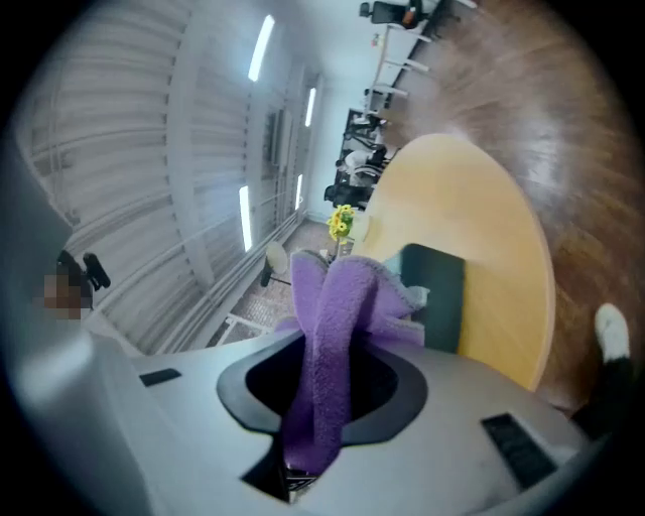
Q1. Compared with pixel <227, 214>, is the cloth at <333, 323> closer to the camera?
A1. yes

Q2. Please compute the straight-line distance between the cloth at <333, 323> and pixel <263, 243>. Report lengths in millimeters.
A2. I get 4222 mm.

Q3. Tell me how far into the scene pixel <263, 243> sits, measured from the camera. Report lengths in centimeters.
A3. It's roughly 397 cm from the lens.

